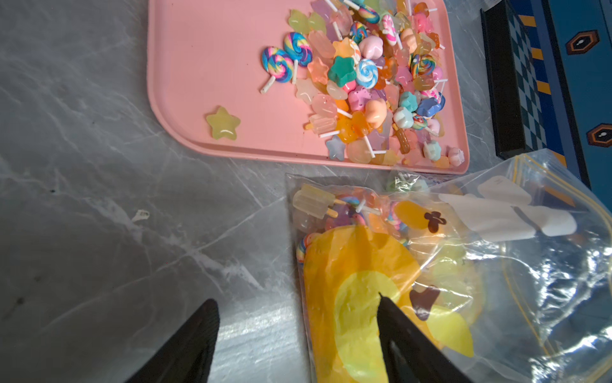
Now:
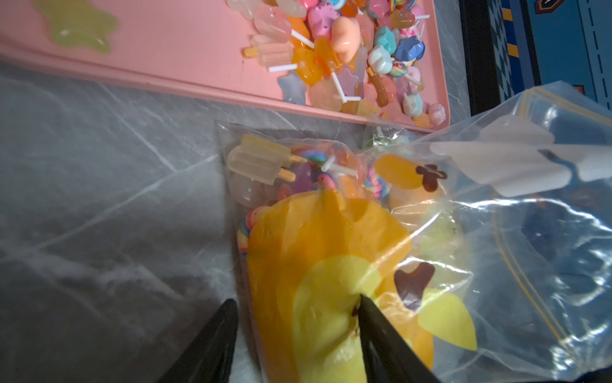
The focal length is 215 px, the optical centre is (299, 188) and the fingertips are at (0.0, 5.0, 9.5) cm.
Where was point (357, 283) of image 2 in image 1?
[379, 289]
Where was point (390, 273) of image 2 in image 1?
[407, 291]
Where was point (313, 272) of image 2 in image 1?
[348, 280]
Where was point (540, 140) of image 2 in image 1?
[521, 200]
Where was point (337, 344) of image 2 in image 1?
[364, 330]
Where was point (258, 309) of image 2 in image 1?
[309, 303]
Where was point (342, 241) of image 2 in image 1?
[370, 261]
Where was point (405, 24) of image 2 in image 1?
[426, 87]
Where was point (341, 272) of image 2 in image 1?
[368, 282]
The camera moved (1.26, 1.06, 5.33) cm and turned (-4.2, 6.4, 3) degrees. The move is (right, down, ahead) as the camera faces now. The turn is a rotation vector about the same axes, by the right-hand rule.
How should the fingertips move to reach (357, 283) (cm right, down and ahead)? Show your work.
Match in image 1: (379, 289)
Lens distortion: small, but non-square pixels can throw off triangulation
Estimated depth ≈ 8.9 cm
Right of the camera ≈ 2.4 cm
Down from the camera ≈ 3.7 cm
Offset = (right, down, depth) − fingertips = (2.4, 3.7, 8.9) − (0.0, 5.0, 9.5) = (2.4, -1.3, -0.6) cm
Between the fingers? maybe
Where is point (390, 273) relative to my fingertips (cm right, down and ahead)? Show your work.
Match in image 1: (407, 291)
Lens distortion: small, but non-square pixels can throw off triangulation
Estimated depth ≈ 10.0 cm
Right of the camera ≈ 4.3 cm
Down from the camera ≈ 3.7 cm
Offset = (right, down, depth) − fingertips = (4.3, 3.7, 10.0) − (0.0, 5.0, 9.5) = (4.3, -1.3, 0.5) cm
Between the fingers? maybe
